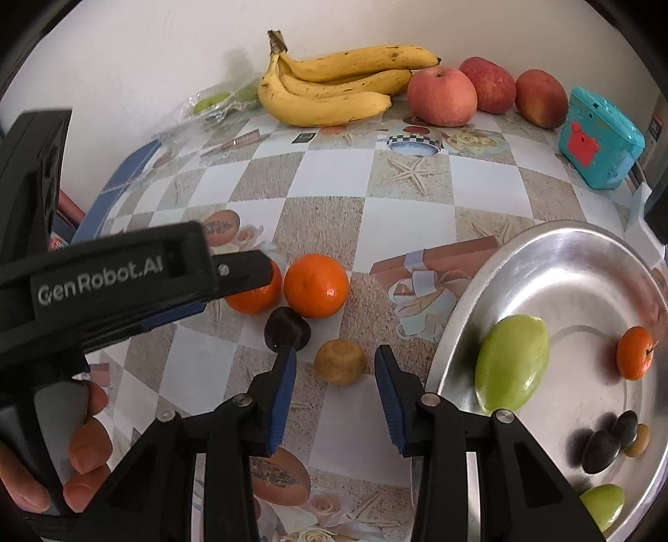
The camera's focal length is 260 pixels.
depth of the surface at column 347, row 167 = 7.9 in
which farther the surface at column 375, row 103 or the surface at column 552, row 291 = the surface at column 375, row 103
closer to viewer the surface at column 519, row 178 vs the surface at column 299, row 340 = the surface at column 299, row 340
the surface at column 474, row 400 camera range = 4.4 in
